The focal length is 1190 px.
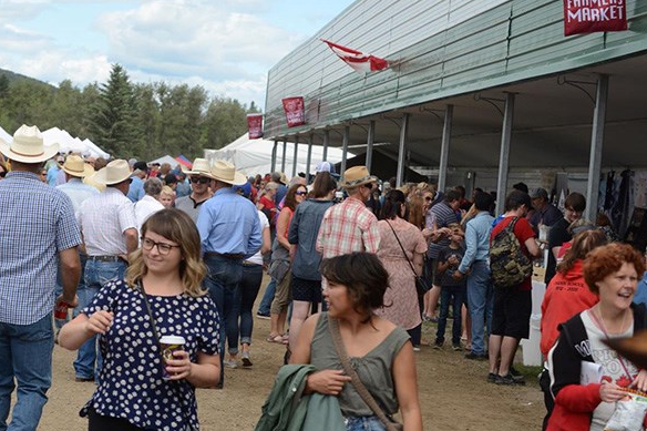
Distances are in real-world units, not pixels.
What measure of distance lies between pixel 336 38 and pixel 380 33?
7.06 m

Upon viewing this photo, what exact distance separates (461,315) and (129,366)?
1072 cm

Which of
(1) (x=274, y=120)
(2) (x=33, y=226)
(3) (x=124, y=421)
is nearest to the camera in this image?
(3) (x=124, y=421)

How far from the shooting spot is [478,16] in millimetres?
18748

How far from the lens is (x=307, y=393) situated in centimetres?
495

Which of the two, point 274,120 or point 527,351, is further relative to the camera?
point 274,120

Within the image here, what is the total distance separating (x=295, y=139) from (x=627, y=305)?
38.0 metres

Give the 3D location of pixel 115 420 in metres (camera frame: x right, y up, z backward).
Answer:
(-0.87, -0.86, -4.91)

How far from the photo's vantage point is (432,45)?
71.3ft

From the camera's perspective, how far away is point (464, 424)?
10658 mm

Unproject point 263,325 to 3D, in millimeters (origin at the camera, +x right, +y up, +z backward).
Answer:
(-845, -1537, -16577)

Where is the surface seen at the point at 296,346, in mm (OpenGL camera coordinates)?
(-118, -571, -5174)

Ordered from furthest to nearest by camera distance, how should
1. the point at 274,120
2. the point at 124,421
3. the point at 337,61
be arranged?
the point at 274,120
the point at 337,61
the point at 124,421

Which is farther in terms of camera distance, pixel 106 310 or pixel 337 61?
pixel 337 61

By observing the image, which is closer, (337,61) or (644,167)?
(644,167)

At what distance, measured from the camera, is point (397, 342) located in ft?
16.5

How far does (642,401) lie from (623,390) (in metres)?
0.09

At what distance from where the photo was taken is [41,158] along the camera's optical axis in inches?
291

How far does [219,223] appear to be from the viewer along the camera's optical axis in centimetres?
1139

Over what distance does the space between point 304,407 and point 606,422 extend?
1369mm

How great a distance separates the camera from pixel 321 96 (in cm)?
3519

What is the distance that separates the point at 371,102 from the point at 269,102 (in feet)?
81.5

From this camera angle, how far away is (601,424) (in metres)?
5.29
